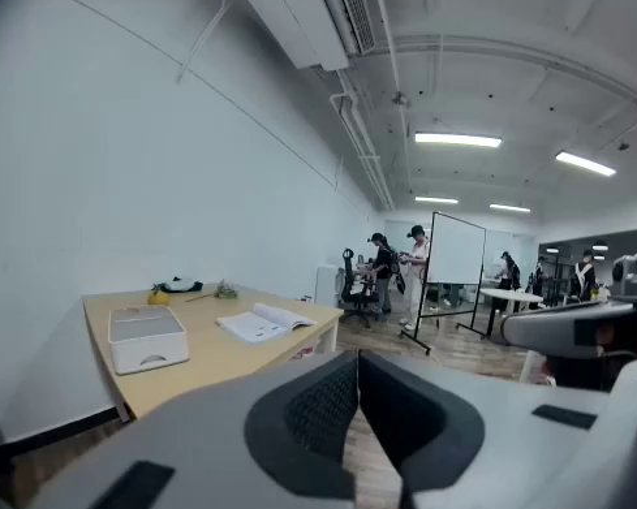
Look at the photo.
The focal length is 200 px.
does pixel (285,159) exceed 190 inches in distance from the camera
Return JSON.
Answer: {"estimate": false}
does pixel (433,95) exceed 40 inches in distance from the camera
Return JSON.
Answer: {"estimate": true}
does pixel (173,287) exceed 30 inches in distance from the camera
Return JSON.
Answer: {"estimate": true}
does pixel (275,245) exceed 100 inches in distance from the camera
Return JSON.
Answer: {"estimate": false}
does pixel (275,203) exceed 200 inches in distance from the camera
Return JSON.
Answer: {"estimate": false}
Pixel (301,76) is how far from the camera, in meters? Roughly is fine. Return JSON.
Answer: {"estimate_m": 1.95}
